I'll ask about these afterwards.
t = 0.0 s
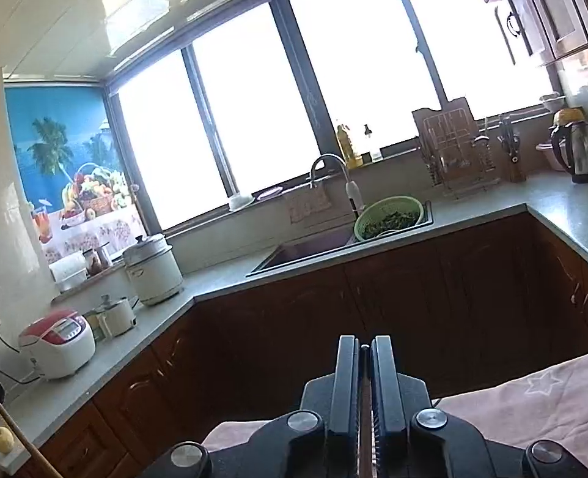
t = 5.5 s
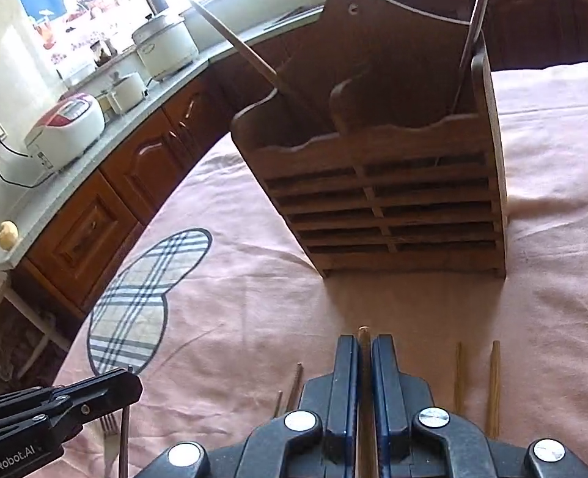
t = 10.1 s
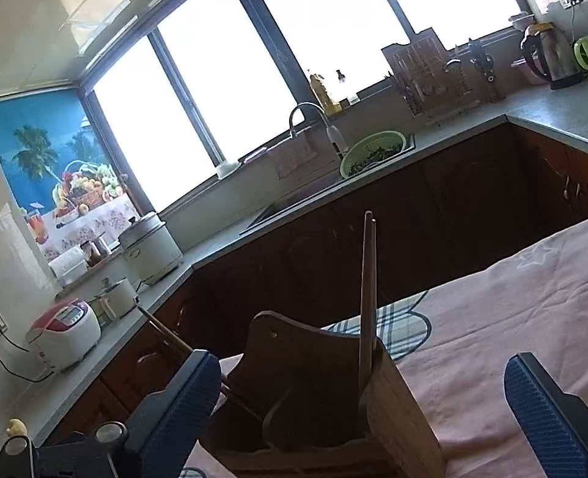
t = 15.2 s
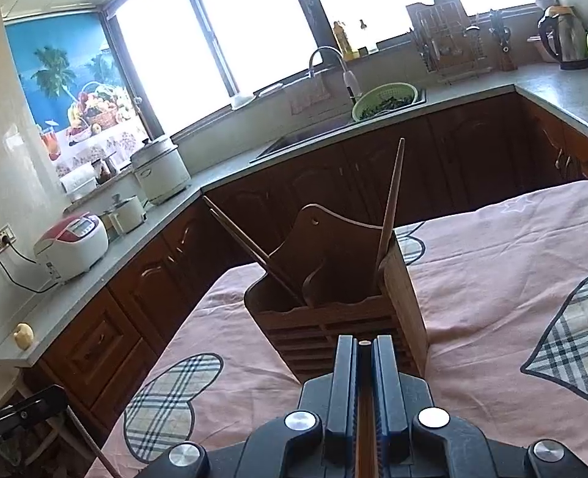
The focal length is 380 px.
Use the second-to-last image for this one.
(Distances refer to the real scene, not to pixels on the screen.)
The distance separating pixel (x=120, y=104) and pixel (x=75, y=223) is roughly 90 centimetres.
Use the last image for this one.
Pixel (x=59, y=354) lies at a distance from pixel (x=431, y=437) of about 121 centimetres.
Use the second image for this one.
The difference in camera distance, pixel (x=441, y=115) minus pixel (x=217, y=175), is -33 centimetres.
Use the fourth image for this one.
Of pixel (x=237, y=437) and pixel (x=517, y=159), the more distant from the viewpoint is pixel (x=517, y=159).
